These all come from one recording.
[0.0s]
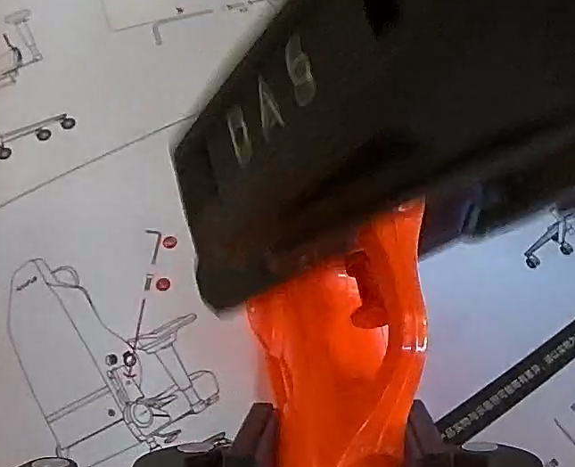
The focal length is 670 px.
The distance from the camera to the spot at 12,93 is 9 inches.
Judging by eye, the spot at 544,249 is 8 inches from the camera.
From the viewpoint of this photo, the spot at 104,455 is 6 inches away.
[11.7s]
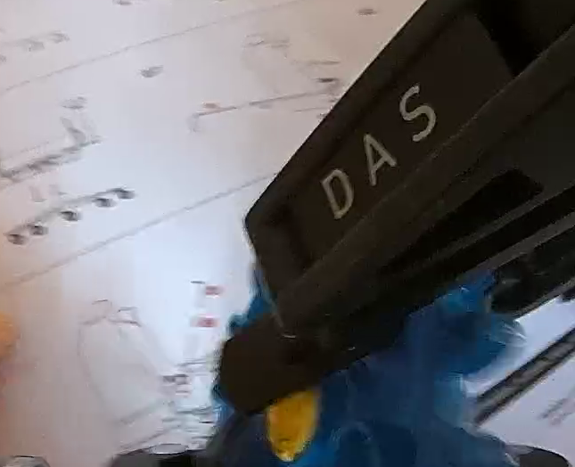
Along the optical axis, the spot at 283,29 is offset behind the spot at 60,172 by 3 inches.
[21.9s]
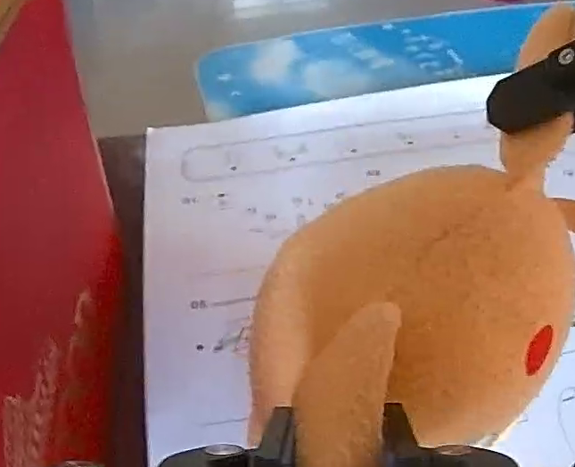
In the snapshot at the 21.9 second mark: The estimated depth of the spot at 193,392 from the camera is 14 inches.
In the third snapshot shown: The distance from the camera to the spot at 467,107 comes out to 21 inches.
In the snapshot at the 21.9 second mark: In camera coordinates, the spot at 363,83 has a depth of 23 inches.
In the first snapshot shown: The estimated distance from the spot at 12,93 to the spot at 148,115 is 2 inches.
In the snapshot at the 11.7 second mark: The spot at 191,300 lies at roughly 9 inches from the camera.
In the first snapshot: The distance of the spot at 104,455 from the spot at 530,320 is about 5 inches.
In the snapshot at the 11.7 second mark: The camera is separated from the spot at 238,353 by 5 inches.
